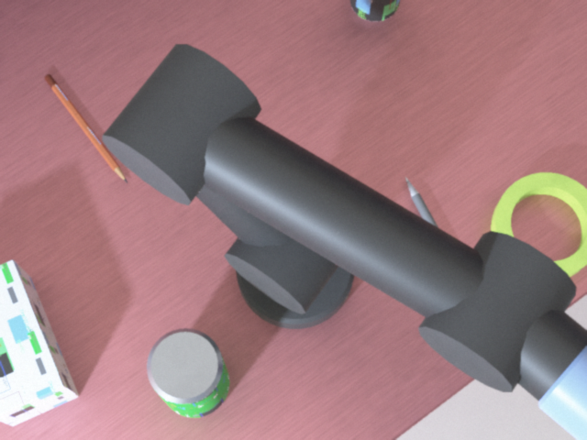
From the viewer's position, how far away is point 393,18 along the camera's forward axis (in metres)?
1.211

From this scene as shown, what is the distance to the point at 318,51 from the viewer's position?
1.200 metres

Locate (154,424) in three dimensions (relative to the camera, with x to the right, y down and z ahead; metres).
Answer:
(-0.133, 0.196, 1.095)

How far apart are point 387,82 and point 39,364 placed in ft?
1.491

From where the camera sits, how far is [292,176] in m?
0.888

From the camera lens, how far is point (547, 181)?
1.137m

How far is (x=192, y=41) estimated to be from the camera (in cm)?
120.3

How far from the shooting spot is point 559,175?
113.9 cm

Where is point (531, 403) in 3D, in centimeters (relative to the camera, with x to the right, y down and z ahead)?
(37.9, 29.3, 182.3)

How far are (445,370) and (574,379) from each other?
25.7 centimetres

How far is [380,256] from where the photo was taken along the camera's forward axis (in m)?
0.887

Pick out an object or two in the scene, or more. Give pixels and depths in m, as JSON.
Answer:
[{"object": "pencil", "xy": [84, 126], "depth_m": 1.169}, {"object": "can", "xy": [188, 372], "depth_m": 0.987}]

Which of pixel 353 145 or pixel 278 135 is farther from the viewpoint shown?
pixel 353 145

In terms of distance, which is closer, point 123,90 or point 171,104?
point 171,104

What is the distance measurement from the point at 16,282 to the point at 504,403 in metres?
0.998

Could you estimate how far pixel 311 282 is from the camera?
0.984 metres

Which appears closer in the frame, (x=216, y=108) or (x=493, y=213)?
(x=216, y=108)

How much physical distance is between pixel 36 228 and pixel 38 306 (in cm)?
9.5
